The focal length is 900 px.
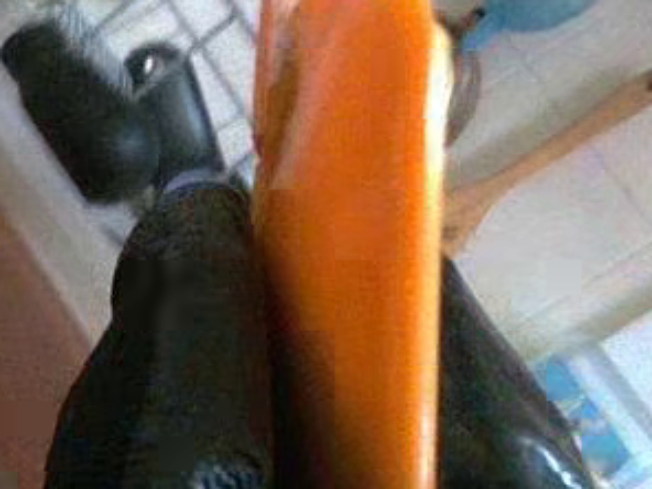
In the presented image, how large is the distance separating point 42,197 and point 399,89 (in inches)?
11.83

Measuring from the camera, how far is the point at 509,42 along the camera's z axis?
0.92m

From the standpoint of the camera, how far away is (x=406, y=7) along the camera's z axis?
0.06m

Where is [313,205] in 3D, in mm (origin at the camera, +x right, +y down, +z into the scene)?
(-1, -3, 65)

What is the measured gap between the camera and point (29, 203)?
1.104ft

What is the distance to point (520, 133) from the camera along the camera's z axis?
907 millimetres

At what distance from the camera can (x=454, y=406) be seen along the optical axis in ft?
0.21

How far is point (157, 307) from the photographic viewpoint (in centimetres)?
6.7

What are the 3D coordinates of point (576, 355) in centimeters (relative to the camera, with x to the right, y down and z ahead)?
(21.5, 9.6, 83.4)

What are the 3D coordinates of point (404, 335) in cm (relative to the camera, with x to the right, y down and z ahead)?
(0.5, 0.6, 5.8)

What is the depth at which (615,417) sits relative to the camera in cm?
81.5

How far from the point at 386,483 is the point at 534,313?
2.778 ft

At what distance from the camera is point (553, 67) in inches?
35.97

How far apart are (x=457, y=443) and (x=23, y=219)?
30.8 cm

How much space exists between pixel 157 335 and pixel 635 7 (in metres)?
0.94

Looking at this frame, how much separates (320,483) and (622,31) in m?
0.93

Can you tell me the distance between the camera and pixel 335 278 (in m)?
0.06

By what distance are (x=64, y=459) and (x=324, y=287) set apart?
22 millimetres
